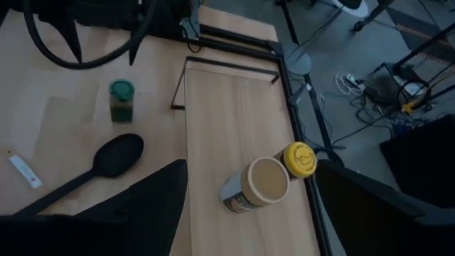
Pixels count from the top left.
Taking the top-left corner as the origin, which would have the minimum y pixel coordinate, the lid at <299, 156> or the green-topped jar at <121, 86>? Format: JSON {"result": "the green-topped jar"}
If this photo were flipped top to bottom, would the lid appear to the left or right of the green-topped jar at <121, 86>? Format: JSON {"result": "right"}
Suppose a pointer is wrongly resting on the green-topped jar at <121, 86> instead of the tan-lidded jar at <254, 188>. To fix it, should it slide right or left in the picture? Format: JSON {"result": "right"}
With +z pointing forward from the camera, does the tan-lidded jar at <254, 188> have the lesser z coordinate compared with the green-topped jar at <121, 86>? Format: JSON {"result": "yes"}
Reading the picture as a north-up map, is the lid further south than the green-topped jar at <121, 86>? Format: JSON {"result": "yes"}
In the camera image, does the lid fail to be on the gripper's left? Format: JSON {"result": "yes"}
